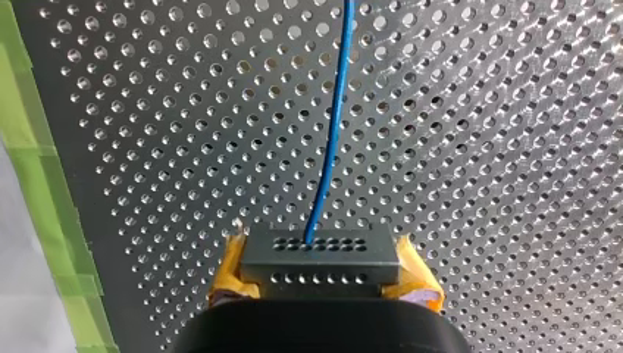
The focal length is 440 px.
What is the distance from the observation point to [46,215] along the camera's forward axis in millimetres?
382

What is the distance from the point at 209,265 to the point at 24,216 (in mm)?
163

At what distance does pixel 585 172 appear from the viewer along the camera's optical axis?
35.9 cm

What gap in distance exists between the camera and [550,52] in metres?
0.316

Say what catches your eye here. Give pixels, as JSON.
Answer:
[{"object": "grey connector", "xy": [319, 250]}, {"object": "blue cable", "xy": [334, 124]}]

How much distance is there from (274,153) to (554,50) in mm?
219

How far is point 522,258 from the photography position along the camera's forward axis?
1.307 ft

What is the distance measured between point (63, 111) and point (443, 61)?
0.286m

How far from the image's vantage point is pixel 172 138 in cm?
34.8

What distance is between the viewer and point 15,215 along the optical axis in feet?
1.263

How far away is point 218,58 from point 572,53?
0.830 ft

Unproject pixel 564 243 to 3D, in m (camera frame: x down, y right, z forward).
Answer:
(0.048, 0.221, 0.391)

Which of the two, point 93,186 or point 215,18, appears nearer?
point 215,18

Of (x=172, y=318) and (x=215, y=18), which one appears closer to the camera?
(x=215, y=18)

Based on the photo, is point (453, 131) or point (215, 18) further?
point (453, 131)

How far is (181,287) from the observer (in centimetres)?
41.7

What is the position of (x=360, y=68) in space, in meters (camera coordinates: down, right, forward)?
(-0.088, 0.034, 0.322)

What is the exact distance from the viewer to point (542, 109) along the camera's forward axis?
13.20 inches
